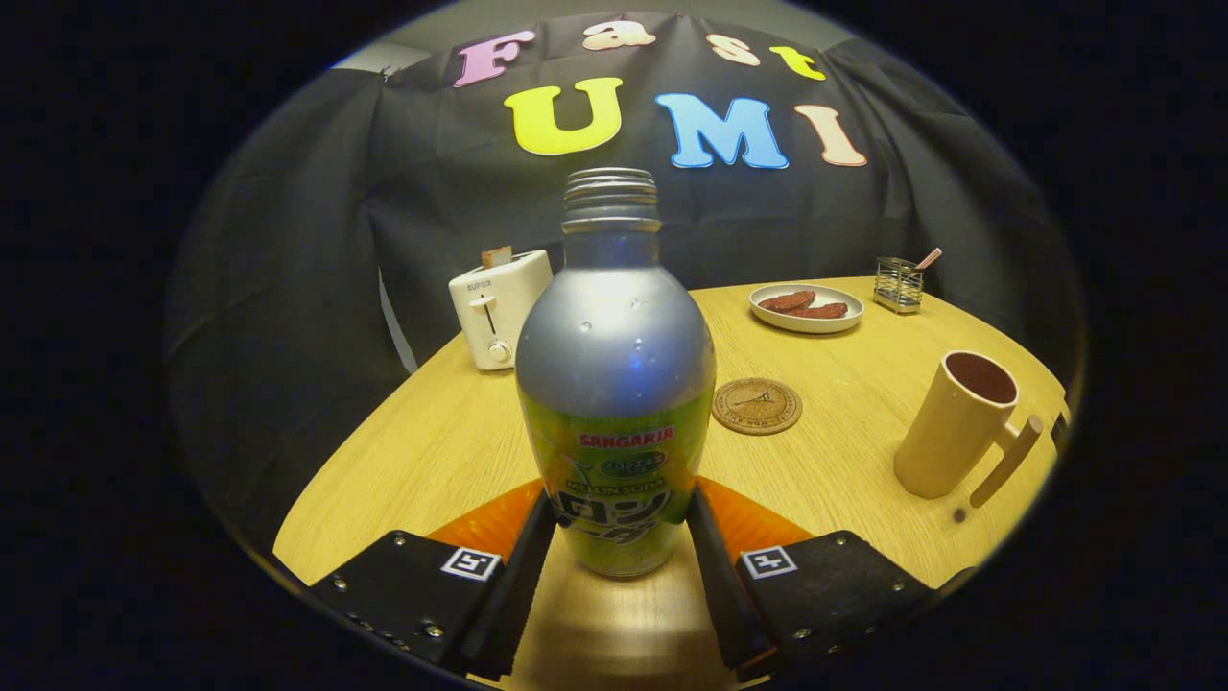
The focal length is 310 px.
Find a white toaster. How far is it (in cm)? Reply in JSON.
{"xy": [500, 307], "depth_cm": 39.5}
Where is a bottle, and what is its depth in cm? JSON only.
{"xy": [614, 384], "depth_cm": 7.7}
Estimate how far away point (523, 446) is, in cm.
28.5
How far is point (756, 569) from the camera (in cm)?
6.0
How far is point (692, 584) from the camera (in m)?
0.132
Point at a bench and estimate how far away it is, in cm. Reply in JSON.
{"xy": [844, 480], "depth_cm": 17.9}
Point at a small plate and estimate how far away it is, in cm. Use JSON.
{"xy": [806, 325], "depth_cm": 39.5}
